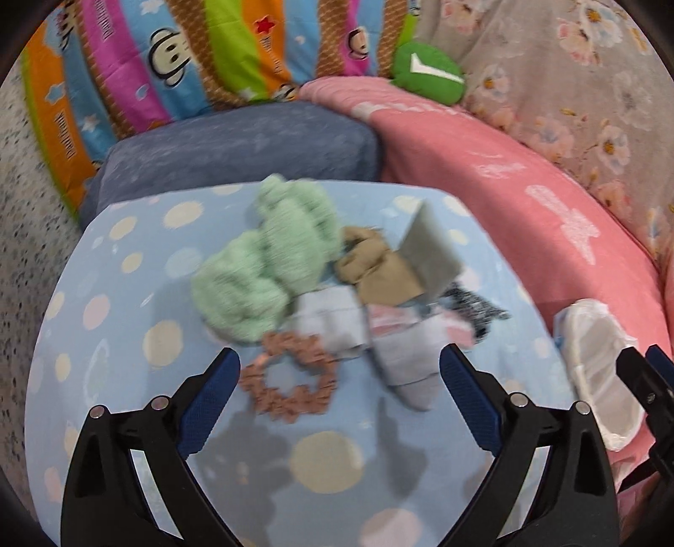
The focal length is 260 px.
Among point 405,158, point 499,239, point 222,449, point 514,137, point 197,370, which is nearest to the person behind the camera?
point 222,449

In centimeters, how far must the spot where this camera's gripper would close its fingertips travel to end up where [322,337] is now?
6.0

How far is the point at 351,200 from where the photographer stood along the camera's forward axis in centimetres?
36.3

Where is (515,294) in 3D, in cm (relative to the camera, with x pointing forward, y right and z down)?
(28.6, 23.7, 2.8)

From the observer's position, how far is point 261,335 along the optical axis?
0.193m

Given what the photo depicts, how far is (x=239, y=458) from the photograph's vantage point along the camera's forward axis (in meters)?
0.145

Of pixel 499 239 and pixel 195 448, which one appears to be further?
pixel 499 239

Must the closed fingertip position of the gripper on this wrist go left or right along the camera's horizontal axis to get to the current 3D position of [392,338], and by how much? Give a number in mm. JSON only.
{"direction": "right", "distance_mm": 41}

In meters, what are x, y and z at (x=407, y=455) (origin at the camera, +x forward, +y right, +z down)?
(0.159, 0.054, 0.142)

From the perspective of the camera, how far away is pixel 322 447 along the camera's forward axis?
0.526 ft

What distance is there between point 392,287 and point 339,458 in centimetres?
15.4

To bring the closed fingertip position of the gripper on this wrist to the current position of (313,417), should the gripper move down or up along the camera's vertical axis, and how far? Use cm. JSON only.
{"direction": "down", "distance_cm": 7.5}

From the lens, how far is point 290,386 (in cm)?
18.7

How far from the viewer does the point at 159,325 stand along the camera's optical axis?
202mm

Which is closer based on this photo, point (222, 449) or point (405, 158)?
point (222, 449)

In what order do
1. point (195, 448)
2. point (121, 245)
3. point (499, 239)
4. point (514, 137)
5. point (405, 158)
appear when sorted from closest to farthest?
point (195, 448) → point (121, 245) → point (499, 239) → point (405, 158) → point (514, 137)

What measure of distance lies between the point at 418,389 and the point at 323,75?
102.5 centimetres

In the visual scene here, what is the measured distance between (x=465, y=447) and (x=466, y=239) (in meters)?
0.279

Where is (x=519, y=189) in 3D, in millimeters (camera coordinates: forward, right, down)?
(411, 370, -170)

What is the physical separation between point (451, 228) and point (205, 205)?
359 millimetres

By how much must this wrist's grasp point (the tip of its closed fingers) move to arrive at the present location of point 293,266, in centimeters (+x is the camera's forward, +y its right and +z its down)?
(5.4, -3.2, -3.9)

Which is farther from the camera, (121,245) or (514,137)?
(514,137)

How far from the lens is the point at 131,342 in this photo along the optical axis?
7.24 inches

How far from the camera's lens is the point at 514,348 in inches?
9.10

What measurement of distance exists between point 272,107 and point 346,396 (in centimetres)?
85.7

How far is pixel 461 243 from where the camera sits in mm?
334

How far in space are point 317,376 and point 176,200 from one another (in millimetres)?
327
